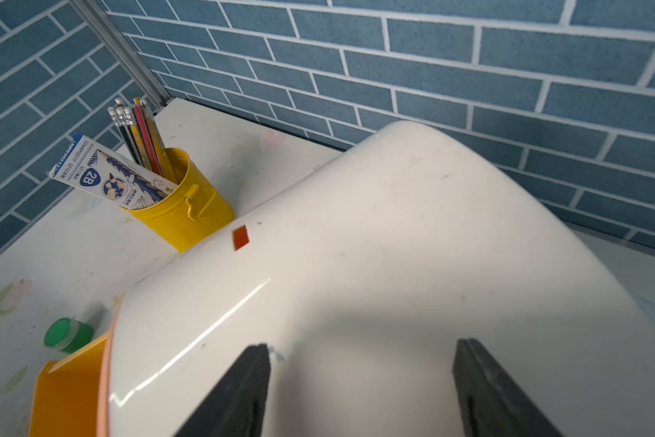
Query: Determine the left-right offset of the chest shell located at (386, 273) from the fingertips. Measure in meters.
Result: Right 0.011 m
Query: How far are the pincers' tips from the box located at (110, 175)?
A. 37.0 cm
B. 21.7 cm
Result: A.
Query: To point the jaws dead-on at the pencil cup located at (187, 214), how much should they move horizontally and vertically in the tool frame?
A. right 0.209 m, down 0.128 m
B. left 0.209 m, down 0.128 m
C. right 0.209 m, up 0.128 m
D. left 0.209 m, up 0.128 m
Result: B.
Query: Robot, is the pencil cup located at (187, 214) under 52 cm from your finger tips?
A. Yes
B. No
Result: A.
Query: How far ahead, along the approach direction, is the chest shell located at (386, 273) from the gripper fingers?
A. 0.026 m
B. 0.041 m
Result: A.
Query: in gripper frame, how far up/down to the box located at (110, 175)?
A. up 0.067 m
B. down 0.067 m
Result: B.
